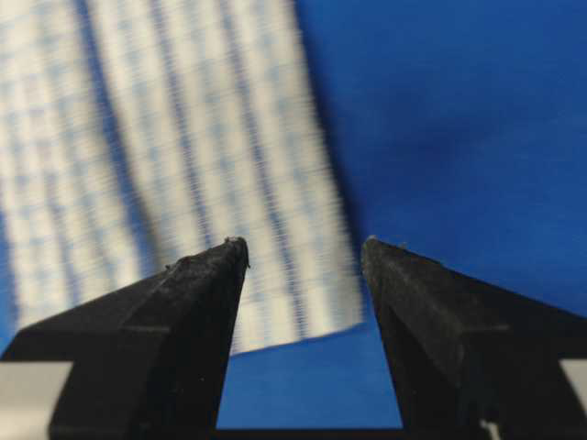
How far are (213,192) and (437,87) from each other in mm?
92

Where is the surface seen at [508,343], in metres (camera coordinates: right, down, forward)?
(0.030, 0.016, 0.083)

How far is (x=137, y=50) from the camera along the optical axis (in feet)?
0.763

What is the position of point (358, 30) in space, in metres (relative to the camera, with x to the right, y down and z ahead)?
(0.026, -0.074, 0.222)

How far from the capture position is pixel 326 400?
217 mm

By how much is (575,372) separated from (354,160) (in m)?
0.150

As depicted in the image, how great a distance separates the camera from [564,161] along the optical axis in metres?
0.211

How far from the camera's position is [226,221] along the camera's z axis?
0.222 metres

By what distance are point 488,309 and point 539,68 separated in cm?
15.2

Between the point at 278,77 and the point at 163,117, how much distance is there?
47 mm

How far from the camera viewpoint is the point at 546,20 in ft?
0.712

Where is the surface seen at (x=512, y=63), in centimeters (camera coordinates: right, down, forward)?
(8.1, -6.0, 21.7)

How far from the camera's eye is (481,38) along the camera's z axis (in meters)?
0.219

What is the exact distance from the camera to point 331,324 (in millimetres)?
217

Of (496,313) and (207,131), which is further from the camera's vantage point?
(207,131)

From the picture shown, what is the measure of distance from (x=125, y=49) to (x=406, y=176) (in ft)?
0.393

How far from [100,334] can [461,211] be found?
6.24 inches

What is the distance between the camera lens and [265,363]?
221 mm

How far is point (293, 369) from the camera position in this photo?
22.0 cm

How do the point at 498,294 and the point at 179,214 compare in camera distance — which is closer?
the point at 498,294

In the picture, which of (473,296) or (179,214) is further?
(179,214)
